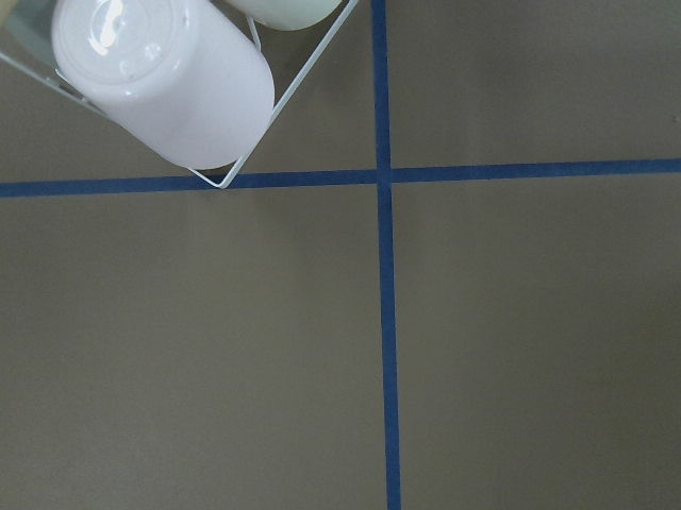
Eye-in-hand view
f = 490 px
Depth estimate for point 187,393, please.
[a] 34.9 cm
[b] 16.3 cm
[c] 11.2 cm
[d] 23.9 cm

[a] 34.9 cm

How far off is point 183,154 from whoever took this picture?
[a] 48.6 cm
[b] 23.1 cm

[b] 23.1 cm

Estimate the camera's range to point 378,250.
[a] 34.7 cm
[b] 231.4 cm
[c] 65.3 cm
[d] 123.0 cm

[a] 34.7 cm

